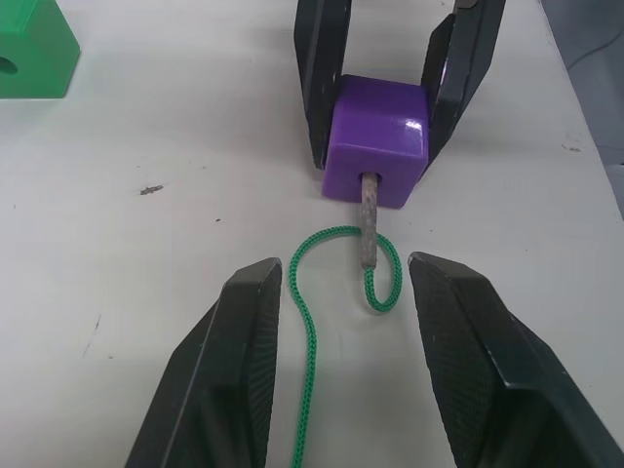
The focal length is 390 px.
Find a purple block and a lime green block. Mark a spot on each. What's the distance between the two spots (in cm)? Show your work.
Purple block: at (380, 126), depth ≈ 11.1 cm
Lime green block: at (40, 49), depth ≈ 13.2 cm
Gap in the image plane ≈ 11.9 cm
Depth gap = 13.2 - 11.1 = 2.1 cm
Straight-line distance = √(gap in the image plane² + depth gap²) = √(11.9² + 2.1²) = 12.1 cm
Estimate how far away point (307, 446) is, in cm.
9.6
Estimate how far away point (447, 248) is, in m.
0.12
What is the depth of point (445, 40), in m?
0.11
